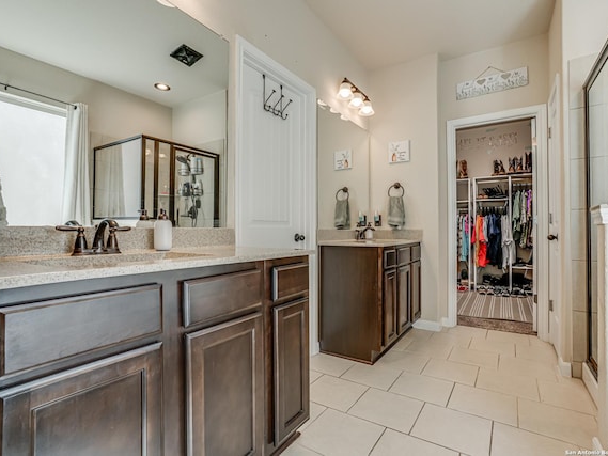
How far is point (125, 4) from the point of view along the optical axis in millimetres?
1410

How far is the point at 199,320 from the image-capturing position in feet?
3.31

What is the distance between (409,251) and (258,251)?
6.23 feet

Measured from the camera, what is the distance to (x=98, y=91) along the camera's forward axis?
4.41ft

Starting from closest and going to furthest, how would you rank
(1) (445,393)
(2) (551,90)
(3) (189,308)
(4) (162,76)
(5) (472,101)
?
(3) (189,308) < (4) (162,76) < (1) (445,393) < (2) (551,90) < (5) (472,101)

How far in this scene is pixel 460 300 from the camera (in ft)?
14.3

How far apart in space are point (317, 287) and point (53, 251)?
180cm

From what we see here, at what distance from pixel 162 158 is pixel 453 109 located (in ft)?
9.82

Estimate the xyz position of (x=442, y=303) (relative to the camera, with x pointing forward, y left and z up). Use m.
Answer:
(3.20, -1.45, -0.79)

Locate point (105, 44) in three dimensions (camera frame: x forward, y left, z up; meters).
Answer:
(1.35, 0.84, 0.78)

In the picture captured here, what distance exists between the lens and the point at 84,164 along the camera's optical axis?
4.23ft

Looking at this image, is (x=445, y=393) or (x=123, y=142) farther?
(x=445, y=393)

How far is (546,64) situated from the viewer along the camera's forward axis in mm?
2816

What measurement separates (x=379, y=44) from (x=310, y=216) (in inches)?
75.8

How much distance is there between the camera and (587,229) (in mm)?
1973

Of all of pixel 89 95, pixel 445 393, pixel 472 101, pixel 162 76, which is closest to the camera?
pixel 89 95

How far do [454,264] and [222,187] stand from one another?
8.48ft

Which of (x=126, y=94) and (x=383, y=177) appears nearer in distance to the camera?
(x=126, y=94)

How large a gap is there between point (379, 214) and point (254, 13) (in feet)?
7.34

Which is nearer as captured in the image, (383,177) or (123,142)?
(123,142)

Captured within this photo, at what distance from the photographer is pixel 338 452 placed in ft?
4.67

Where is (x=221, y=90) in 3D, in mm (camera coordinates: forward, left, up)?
(1828, 476, 801)

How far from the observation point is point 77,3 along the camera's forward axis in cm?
126
